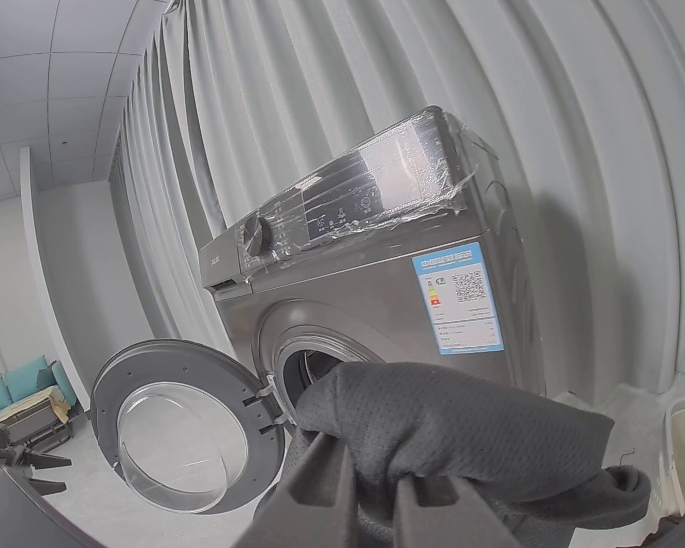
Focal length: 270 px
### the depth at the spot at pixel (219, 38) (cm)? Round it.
108 centimetres.

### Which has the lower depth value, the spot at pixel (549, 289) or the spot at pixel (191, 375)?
The spot at pixel (191, 375).

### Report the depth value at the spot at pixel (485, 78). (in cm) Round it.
59 centimetres.

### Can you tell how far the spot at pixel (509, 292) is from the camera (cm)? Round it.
24 centimetres.

